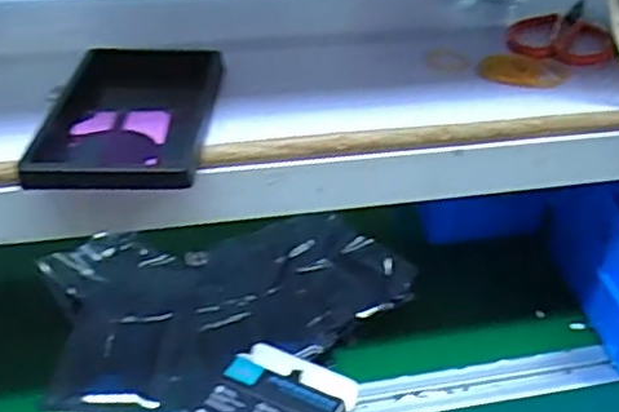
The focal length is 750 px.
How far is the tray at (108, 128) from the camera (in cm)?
46.5
